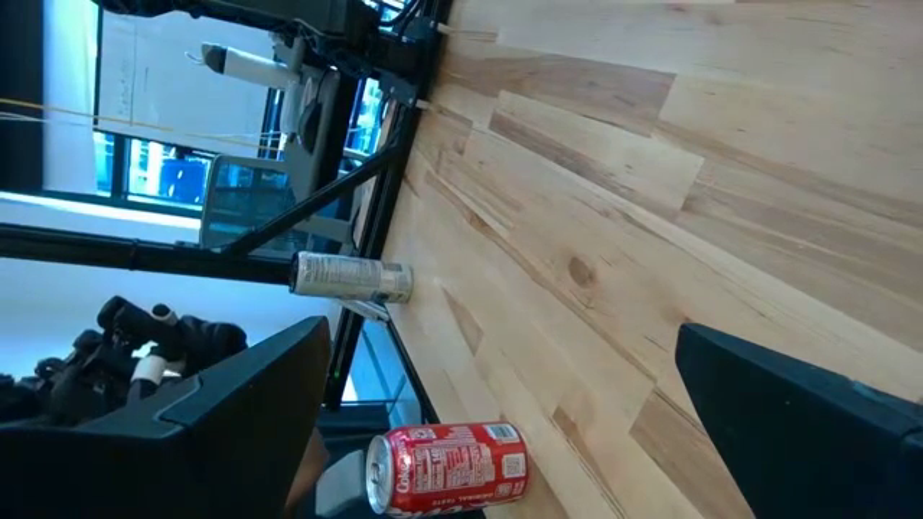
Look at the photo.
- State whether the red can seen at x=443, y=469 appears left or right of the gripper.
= left
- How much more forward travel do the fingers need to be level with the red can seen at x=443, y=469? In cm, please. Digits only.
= 17.4
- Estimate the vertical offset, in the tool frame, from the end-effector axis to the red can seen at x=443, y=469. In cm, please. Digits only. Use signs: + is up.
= -21.2
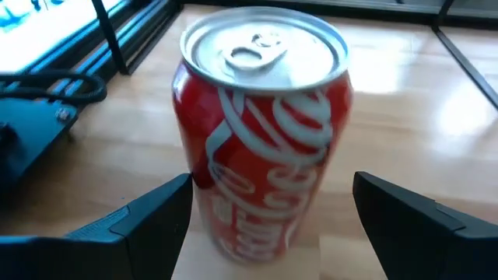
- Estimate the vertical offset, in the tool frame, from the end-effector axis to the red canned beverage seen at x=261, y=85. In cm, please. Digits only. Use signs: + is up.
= +4.7
